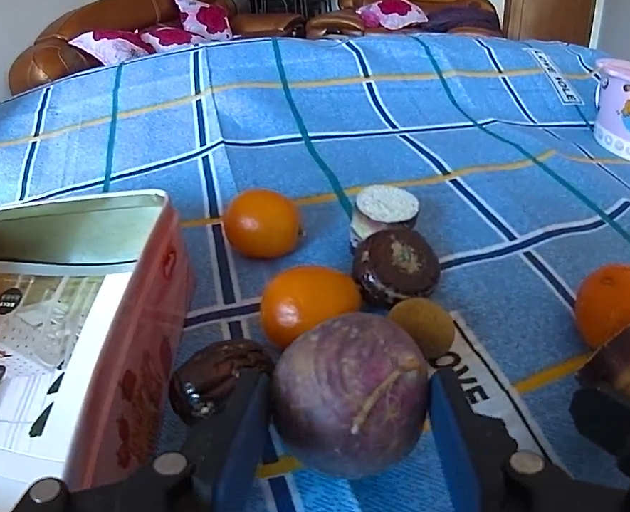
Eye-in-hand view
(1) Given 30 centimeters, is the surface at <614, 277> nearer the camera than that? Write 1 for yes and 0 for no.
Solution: 1
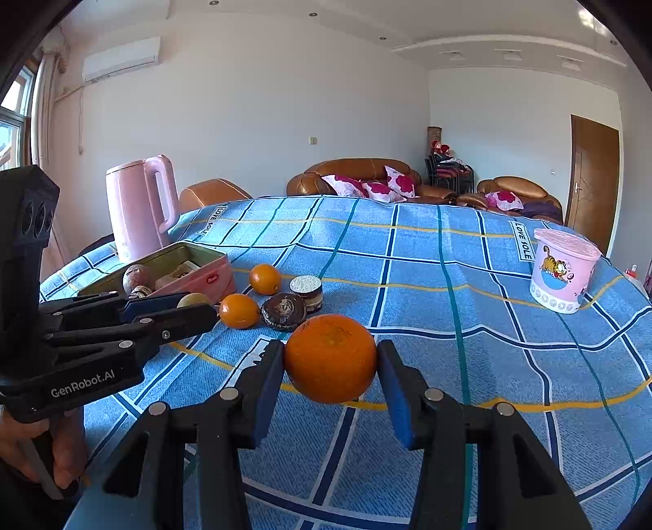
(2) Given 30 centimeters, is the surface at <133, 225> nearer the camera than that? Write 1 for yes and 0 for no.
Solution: 0
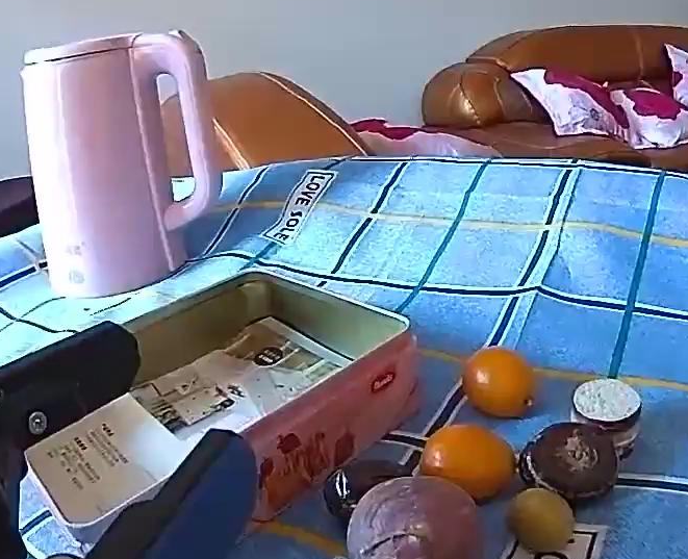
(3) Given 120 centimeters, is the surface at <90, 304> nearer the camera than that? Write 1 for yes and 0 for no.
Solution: 1
